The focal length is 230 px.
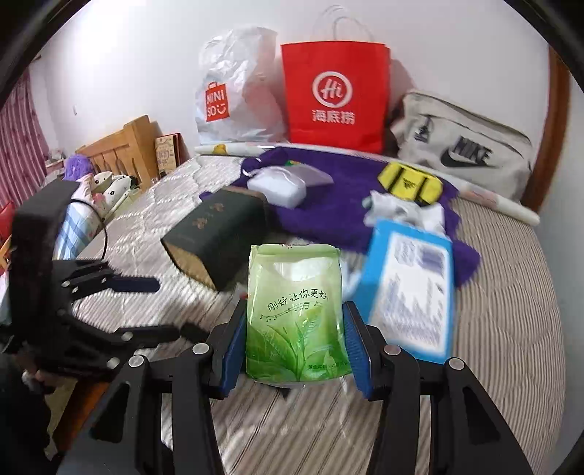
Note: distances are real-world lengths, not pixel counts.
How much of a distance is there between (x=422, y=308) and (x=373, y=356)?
10.5 cm

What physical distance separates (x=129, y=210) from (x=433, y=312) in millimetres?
561

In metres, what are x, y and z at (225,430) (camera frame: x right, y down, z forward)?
(-0.063, 0.158, 0.142)

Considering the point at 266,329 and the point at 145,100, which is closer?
the point at 266,329

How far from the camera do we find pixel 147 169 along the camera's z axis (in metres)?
0.812

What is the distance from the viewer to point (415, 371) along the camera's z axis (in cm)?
6.2

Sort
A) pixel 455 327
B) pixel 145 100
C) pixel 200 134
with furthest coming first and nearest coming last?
pixel 145 100 → pixel 200 134 → pixel 455 327

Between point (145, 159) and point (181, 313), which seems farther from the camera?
point (145, 159)

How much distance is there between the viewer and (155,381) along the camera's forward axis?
0.198ft

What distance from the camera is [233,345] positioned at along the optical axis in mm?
81

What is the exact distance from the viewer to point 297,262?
12.1cm

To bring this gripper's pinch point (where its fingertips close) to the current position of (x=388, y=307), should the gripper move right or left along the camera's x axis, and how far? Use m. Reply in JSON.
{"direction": "right", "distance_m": 0.067}

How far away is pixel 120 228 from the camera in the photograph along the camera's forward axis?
0.356 meters

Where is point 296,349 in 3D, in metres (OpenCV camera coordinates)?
(0.000, 0.046, 0.096)

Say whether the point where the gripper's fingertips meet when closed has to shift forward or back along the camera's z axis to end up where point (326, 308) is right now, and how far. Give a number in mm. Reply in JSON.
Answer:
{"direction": "back", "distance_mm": 22}

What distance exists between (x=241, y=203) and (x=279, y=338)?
0.195 m

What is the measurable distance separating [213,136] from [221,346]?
0.583 metres

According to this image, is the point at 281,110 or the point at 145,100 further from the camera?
the point at 145,100

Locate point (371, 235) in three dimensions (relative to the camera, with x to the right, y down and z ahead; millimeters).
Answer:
(86, -15, 250)

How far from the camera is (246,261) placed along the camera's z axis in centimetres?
27.4

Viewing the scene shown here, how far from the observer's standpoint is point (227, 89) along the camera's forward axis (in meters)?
0.404

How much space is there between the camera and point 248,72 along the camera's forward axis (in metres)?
0.381

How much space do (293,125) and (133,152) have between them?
808 mm

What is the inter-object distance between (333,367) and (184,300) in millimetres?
210

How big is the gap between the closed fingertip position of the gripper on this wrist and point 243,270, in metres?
0.153

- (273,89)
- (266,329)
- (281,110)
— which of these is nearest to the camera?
(266,329)

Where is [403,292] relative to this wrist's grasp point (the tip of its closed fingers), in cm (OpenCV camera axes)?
(8.3, -0.2, 3.4)
